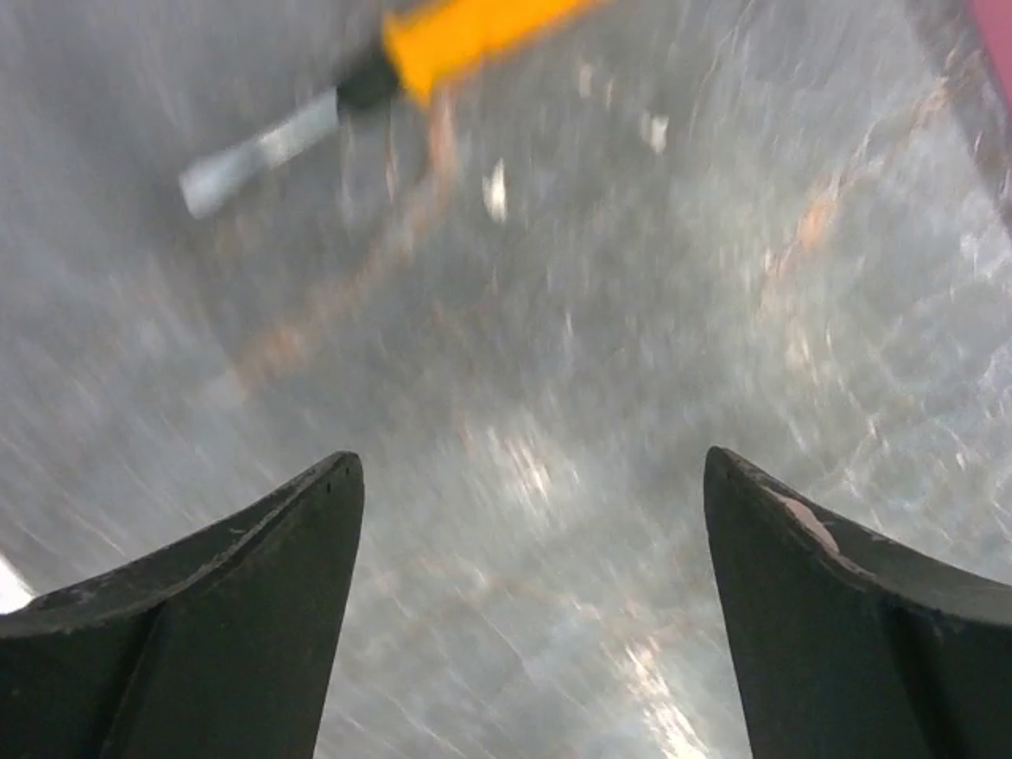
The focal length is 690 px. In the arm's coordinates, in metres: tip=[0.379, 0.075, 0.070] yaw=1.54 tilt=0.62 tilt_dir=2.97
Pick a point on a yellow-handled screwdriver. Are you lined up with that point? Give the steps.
Yellow-handled screwdriver: at (438, 40)
Where the gripper would land if lowered straight down: (512, 387)
Gap right in the picture ≈ -0.018 m
Gap up in the picture ≈ 0.096 m
Picture right, in the arm's axes = (cos(yaw), sin(yaw)) = (cos(1.54), sin(1.54)) = (0.031, 1.000)
Picture up, in the arm's axes = (-sin(yaw), cos(yaw)) = (-1.000, 0.031)
Move = gap right × picture right + gap up × picture up = -0.018 × (0.031, 1.000) + 0.096 × (-1.000, 0.031) = (-0.097, -0.015) m
Goal = tip + move = (0.379, 0.075) + (-0.097, -0.015) = (0.282, 0.060) m
Length of the move = √((-0.097)² + (-0.015)²) = 0.098 m
Lined up (within 0.02 m)? 0.098 ≥ 0.02, so no
